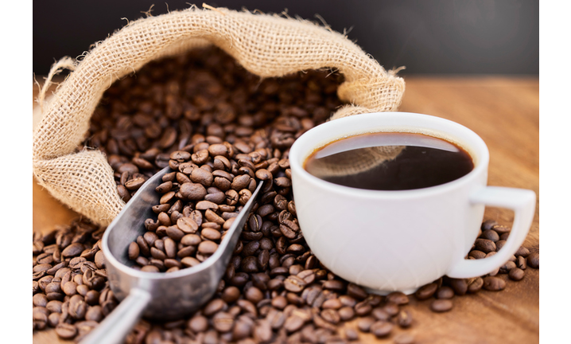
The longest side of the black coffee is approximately 8.0 centimeters.
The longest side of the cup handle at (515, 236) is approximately 4.3 centimeters.
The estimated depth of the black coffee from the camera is 30.6 centimeters.
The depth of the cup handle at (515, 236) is 26.5 centimeters.
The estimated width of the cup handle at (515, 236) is 2.8 centimeters.
